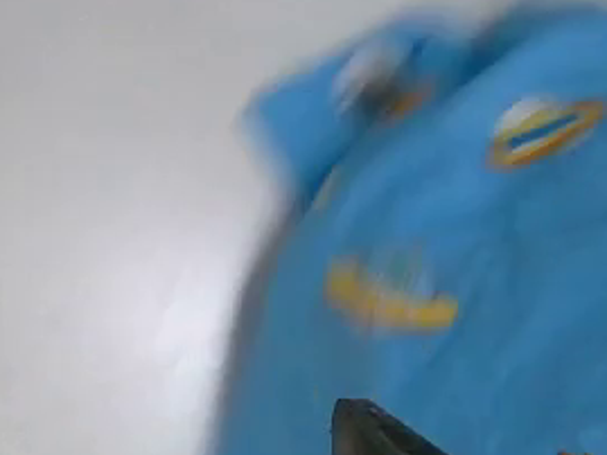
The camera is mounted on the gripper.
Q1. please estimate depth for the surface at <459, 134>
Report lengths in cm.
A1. About 43.9 centimeters from the camera.

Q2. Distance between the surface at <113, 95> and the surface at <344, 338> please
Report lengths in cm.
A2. It's about 15.1 centimeters.

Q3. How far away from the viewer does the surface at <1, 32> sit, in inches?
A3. The surface at <1, 32> sits about 15.2 inches away.

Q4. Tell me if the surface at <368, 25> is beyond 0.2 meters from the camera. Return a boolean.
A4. true

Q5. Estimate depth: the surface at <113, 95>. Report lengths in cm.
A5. 40.1 centimeters from the camera.

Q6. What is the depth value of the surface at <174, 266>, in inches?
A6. I'd estimate 15.5 inches.

